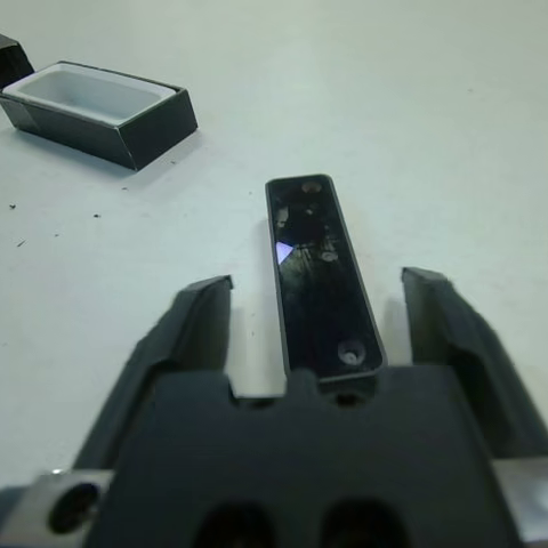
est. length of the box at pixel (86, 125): 11 cm.
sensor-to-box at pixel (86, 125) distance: 16 cm.
